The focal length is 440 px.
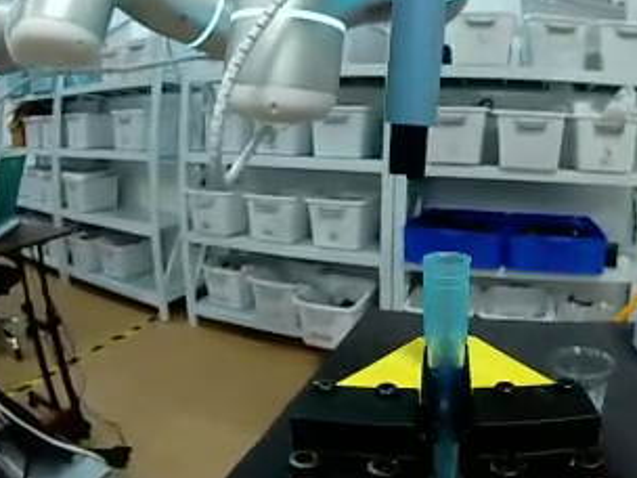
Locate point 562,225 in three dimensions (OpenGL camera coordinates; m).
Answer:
(1.167, 0.047, -1.902)

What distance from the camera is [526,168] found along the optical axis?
1.573 m

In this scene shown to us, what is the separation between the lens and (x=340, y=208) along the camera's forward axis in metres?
2.000

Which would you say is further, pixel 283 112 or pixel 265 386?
pixel 265 386

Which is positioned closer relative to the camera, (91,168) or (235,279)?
(235,279)

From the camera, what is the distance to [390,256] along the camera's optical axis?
1.929 metres

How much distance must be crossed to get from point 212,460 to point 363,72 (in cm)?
165.8

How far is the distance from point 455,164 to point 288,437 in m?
1.510

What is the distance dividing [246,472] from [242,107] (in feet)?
1.035

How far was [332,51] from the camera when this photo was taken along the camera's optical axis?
34.1cm

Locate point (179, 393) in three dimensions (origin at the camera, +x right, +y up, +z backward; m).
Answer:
(-0.643, -0.669, -1.802)

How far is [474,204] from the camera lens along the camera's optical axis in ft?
7.421

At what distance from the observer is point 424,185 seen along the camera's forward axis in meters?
2.352

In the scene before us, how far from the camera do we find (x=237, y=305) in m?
2.382

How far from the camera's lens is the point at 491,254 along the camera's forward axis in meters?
1.691

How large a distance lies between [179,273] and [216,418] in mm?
1290

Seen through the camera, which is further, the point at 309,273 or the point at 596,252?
the point at 309,273

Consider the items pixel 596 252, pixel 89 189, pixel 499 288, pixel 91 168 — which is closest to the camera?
pixel 596 252

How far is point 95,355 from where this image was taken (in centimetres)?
204.5

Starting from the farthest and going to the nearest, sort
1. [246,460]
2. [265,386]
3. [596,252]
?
1. [265,386]
2. [596,252]
3. [246,460]

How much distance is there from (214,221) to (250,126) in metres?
0.511

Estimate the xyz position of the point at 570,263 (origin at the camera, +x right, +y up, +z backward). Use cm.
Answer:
(98.6, -11.7, -154.8)

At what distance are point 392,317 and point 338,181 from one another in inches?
70.57
